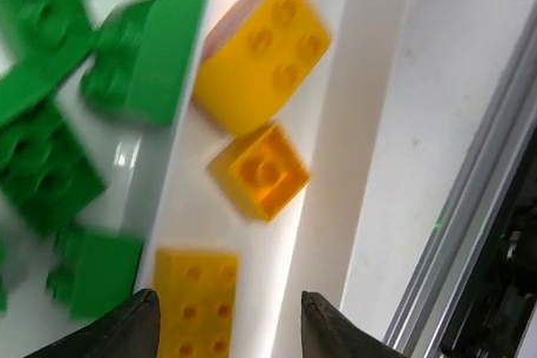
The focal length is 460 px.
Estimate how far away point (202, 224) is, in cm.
21.0
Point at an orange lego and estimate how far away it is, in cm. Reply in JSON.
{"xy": [260, 174], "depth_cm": 20.1}
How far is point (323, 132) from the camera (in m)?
0.23
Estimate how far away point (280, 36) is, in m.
0.17
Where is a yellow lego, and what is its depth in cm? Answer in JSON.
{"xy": [271, 39], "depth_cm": 16.8}
